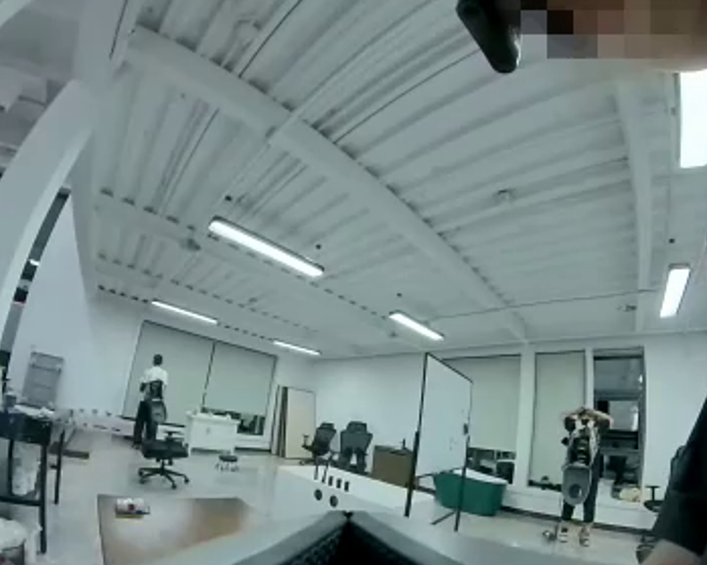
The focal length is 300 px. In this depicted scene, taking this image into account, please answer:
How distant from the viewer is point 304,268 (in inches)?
118.41

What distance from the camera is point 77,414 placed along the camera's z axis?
12.999 ft

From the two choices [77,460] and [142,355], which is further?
[142,355]

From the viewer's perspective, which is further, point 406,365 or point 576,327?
point 406,365

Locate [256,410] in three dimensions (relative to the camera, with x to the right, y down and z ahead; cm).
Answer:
(-180.0, 227.5, 507.5)

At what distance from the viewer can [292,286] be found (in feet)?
13.18

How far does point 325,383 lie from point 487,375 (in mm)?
2919

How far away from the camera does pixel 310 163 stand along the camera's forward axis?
2.01 metres

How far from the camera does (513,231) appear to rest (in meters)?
2.64

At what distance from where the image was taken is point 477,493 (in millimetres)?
3392

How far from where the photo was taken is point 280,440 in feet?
16.11

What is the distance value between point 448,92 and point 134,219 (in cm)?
300.1

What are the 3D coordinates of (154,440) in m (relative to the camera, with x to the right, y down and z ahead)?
(-2.445, 1.796, 2.950)

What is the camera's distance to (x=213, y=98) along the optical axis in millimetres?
1574

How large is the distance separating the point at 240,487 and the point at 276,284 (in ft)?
9.20

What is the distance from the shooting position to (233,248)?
11.394ft

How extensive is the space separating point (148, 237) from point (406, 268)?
3083 mm

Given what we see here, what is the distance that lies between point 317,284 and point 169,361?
3.13m

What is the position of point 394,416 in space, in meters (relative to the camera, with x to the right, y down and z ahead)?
(0.683, 2.145, 4.615)

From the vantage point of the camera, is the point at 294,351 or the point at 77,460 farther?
the point at 294,351

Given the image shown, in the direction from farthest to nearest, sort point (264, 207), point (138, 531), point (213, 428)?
point (213, 428)
point (264, 207)
point (138, 531)

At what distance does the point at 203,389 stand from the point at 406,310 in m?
3.78

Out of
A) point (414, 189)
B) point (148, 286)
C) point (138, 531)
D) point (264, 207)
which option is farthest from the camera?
point (148, 286)
